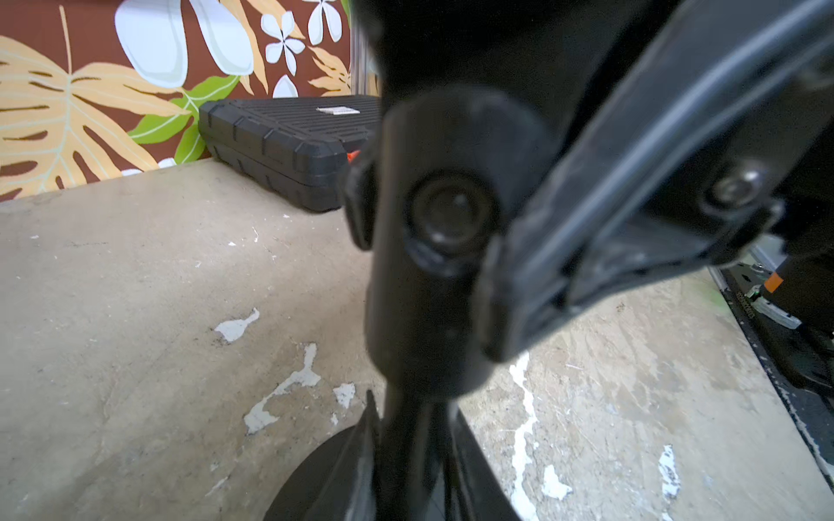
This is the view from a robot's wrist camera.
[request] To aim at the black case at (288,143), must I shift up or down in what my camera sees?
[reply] Up
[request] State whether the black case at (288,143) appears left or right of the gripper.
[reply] Left
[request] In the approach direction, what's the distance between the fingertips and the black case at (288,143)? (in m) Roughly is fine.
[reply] 0.29 metres
